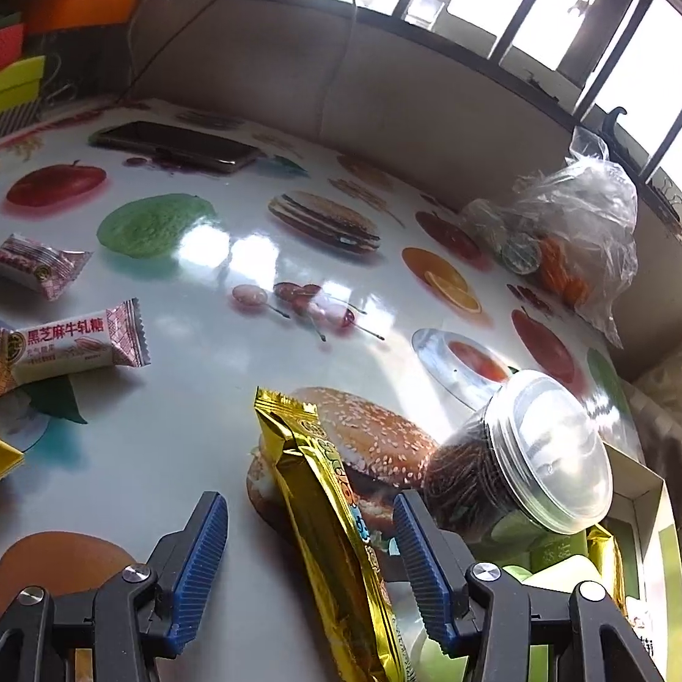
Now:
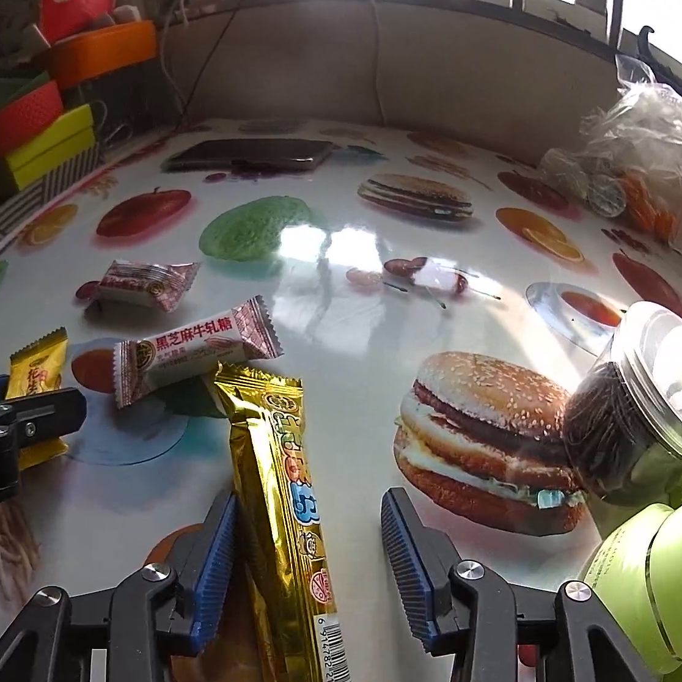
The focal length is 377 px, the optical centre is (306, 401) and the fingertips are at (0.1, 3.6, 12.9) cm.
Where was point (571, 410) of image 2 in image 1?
[436, 461]
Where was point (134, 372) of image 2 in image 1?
[3, 364]
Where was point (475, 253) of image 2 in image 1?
[370, 289]
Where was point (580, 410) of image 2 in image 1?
[445, 463]
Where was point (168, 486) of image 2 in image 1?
[24, 487]
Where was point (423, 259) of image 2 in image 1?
[314, 287]
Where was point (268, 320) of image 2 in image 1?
[140, 326]
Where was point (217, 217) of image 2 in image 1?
[122, 206]
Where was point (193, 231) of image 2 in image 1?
[96, 215]
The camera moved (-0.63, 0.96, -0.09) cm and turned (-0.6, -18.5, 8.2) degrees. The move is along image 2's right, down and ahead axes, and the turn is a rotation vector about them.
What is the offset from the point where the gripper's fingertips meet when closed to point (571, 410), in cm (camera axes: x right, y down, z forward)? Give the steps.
Same point in image 1: (436, 461)
Lens distortion: too large to triangulate
Depth by eye ~ 13.6 cm
Right of the camera ~ 11.6 cm
Down from the camera ~ 0.4 cm
Offset = (right, down, depth) - fingertips = (11.6, 0.4, 13.6) - (0.1, 3.6, 12.9) = (11.5, -3.2, 0.7) cm
Would closing now pinch that exact spot? no
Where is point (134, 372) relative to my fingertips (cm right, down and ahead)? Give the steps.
Same point in image 1: (3, 364)
Lens distortion: too large to triangulate
Depth by eye ~ 15.0 cm
Right of the camera ~ -7.4 cm
Down from the camera ~ -1.2 cm
Offset = (right, down, depth) - fingertips = (-7.4, -1.2, 15.0) - (0.1, 3.6, 12.9) = (-7.5, -4.8, 2.1) cm
Would closing now pinch that exact spot? no
